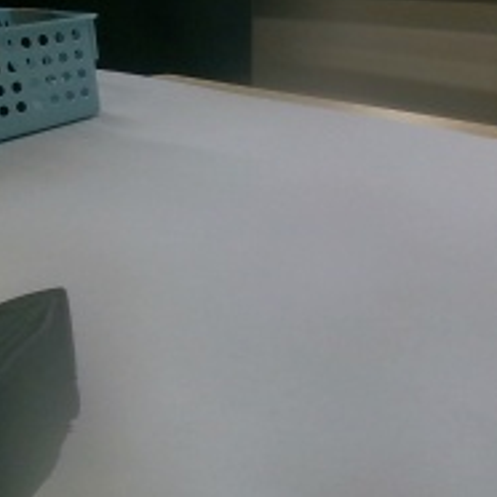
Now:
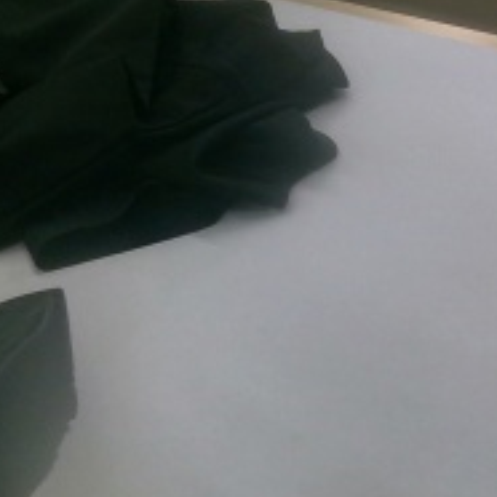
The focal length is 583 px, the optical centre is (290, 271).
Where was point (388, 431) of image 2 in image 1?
[352, 395]
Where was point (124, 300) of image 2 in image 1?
[133, 321]
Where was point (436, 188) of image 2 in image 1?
[381, 227]
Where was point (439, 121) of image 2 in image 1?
[381, 178]
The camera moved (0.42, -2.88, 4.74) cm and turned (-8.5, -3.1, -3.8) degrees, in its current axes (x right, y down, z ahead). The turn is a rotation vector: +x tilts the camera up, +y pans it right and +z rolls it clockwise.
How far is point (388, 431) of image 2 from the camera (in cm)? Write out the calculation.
Match in image 1: (352, 395)
Lens distortion: small
Without the rotation = (352, 395) rotated by (8.5, 3.1, 3.8) degrees = (377, 312)
Shift in y = 312 - 431 = -119 px
Pixels from centre = 312 - 271 = 41 px
Depth = (focal length × move down - pixels from centre × move ahead) / shift = (583 × (-2.88) - 41 × 4.74) / (-119) = (-1679.04 - 194.34) / (-119) = -1873.38 / (-119) = 15.7 cm
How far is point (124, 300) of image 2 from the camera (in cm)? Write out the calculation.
Match in image 1: (133, 321)
Lens distortion: small
Without the rotation = (133, 321) rotated by (8.5, 3.1, 3.8) degrees = (166, 225)
Shift in y = 225 - 300 = -75 px
Pixels from centre = 225 - 271 = -46 px
Depth = (focal length × move down - pixels from centre × move ahead) / shift = (583 × (-2.88) - (-46) × 4.74) / (-75) = (-1679.04 - (-218.04)) / (-75) = -1461 / (-75) = 19.5 cm
